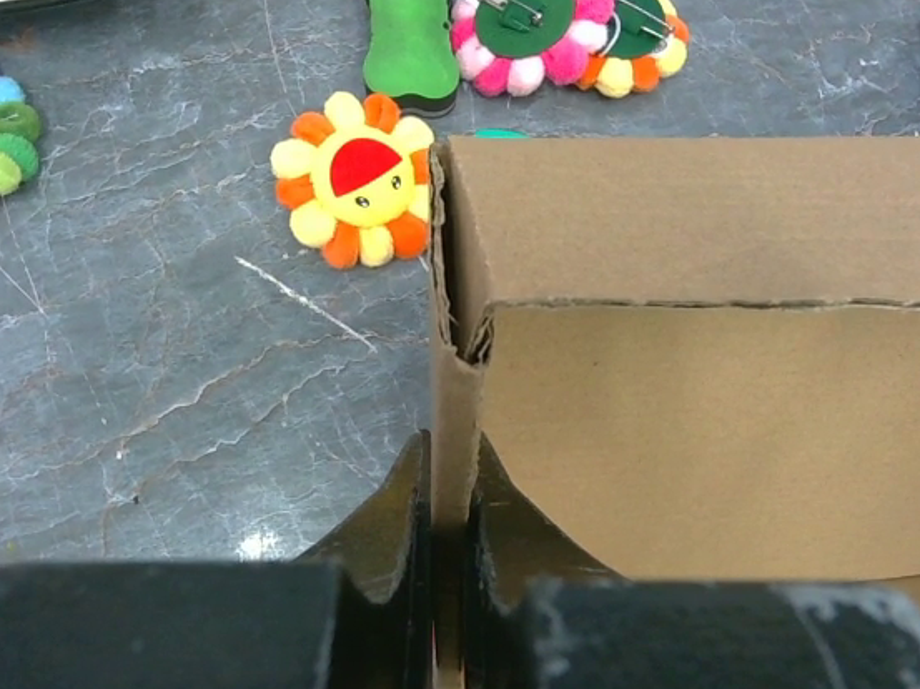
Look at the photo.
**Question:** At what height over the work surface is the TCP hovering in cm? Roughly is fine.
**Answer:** 10 cm

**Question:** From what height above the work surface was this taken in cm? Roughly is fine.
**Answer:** 25 cm

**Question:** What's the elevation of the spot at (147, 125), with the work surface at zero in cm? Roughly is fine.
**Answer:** 0 cm

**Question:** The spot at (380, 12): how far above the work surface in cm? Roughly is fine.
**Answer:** 2 cm

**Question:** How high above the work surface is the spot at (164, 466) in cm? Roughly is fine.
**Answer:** 0 cm

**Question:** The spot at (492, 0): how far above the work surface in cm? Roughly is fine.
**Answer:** 2 cm

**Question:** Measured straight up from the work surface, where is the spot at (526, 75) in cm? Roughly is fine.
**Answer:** 2 cm

